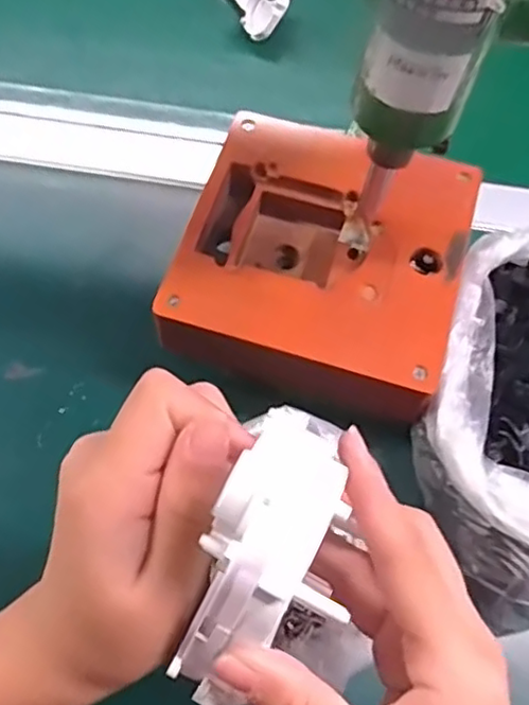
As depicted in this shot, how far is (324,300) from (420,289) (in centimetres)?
5.1

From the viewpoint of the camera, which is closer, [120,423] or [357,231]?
[120,423]

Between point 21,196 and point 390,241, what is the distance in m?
0.269

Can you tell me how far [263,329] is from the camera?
35.4 centimetres

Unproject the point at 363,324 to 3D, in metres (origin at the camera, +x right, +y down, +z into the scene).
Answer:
(0.051, -0.015, 0.356)

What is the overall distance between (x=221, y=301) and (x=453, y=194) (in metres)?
0.147

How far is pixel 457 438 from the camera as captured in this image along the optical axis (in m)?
0.335

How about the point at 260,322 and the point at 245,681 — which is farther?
the point at 260,322

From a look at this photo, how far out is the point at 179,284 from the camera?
1.158 feet

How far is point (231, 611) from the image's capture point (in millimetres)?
189

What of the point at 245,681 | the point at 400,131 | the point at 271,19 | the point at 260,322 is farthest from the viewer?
the point at 271,19

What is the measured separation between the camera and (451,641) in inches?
7.66

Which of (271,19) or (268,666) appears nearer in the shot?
(268,666)

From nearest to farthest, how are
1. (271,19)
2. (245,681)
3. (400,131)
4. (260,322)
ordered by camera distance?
(245,681) < (400,131) < (260,322) < (271,19)

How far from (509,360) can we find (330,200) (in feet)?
0.441

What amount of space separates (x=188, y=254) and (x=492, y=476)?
0.625 ft

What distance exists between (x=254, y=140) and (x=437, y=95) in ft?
0.517

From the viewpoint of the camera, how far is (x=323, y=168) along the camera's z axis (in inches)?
15.44

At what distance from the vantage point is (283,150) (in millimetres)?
391

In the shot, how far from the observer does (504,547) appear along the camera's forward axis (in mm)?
330

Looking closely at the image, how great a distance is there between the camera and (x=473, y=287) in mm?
374

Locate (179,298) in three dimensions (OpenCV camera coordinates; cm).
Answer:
(-4.5, -2.9, 35.0)

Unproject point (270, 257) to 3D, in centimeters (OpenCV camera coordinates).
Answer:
(0.4, -5.8, 40.7)
